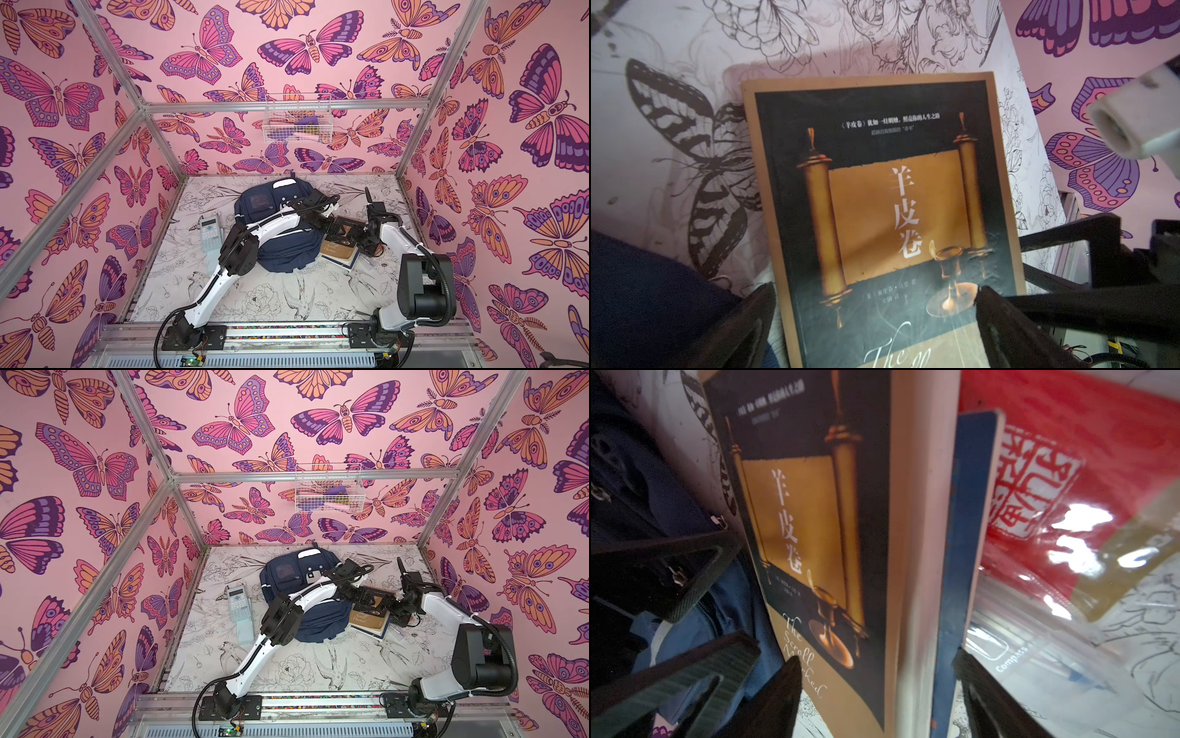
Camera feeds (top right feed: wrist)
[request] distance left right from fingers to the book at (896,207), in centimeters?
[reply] right: 1.5 centimeters
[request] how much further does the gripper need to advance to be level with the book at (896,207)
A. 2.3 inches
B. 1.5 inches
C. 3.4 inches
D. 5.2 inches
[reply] B. 1.5 inches
